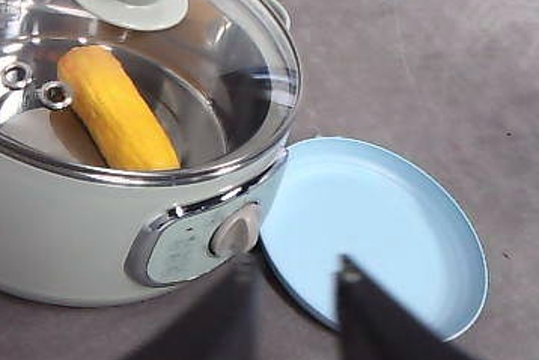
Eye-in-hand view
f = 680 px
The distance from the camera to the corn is 44.3 centimeters.
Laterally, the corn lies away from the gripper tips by 11.6 centimeters to the left.
